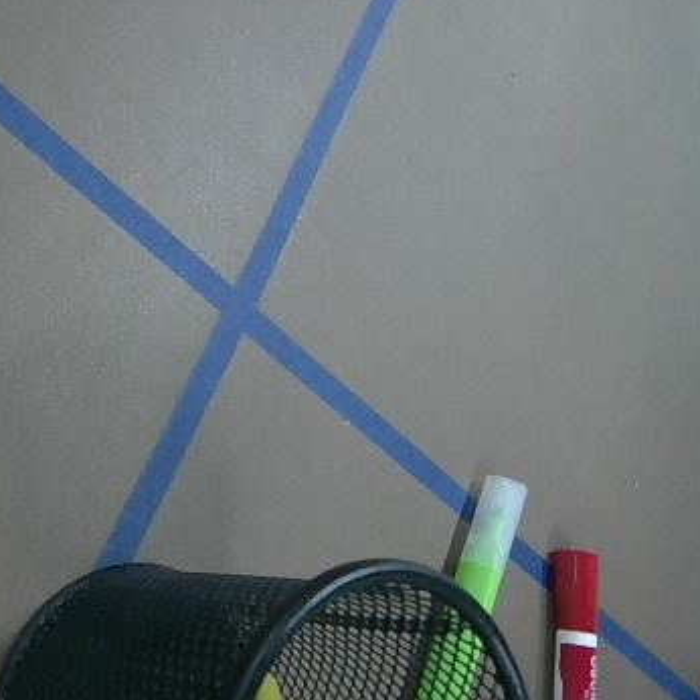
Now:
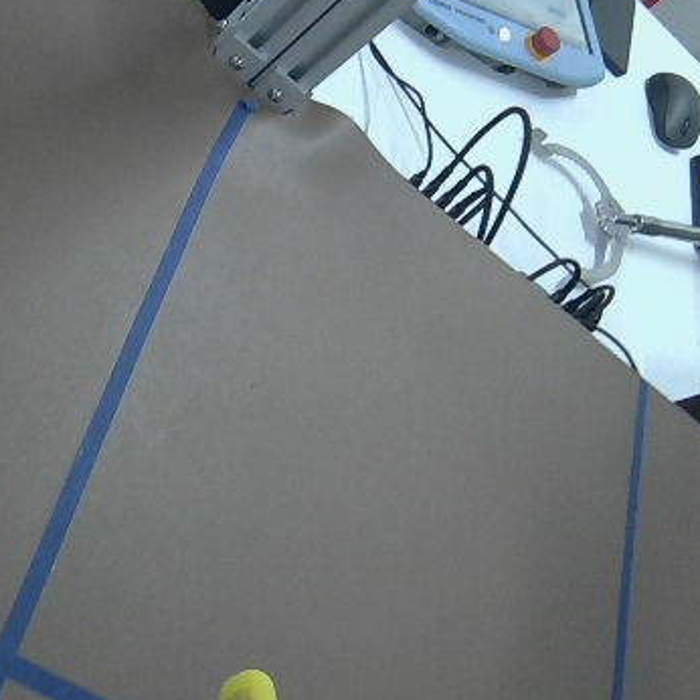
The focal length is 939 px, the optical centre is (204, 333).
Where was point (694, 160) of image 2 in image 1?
out of view
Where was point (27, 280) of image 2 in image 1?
out of view
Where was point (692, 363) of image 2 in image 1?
out of view
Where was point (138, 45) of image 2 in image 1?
out of view
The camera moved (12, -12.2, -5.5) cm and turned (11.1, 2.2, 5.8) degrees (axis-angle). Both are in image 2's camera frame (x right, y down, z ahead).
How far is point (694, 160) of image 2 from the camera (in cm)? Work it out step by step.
In image 1: out of view, so can't triangulate
Depth by eye ≈ 106.1 cm
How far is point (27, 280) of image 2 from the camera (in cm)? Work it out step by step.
In image 1: out of view, so can't triangulate
Depth by eye ≈ 47.5 cm
